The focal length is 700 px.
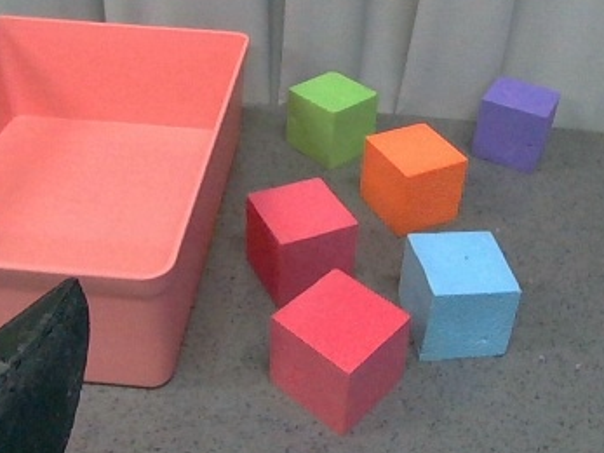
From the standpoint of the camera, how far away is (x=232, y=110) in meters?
0.576

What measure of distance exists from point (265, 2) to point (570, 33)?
0.986 feet

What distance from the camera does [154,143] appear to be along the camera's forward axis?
0.657m

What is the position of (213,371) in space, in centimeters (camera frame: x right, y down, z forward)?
(-5.6, 9.2, 45.0)

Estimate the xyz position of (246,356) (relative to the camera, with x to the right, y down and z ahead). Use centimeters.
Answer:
(-3.6, 8.4, 46.0)

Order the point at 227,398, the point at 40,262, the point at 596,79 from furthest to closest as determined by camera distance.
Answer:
the point at 596,79 → the point at 40,262 → the point at 227,398

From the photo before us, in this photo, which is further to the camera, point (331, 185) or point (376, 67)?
point (376, 67)

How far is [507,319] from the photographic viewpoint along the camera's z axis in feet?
1.479

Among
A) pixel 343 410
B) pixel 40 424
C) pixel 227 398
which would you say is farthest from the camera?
pixel 227 398

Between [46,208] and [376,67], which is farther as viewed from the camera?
[376,67]

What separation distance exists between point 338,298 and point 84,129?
36.7 centimetres

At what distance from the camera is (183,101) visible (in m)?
0.664

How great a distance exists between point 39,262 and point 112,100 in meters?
0.211

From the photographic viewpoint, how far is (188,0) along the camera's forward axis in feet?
2.221

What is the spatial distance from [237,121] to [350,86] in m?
0.113

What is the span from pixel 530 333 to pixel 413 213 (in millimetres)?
129

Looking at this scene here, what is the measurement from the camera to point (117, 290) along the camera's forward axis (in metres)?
0.372

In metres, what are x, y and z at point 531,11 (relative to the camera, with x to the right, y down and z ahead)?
(0.225, -0.210, 0.663)

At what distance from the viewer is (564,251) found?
56.2 centimetres

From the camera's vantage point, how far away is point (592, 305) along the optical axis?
0.513 metres

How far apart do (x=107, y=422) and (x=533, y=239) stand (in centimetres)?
35.8

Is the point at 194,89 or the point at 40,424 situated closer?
the point at 40,424

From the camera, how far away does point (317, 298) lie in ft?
1.385
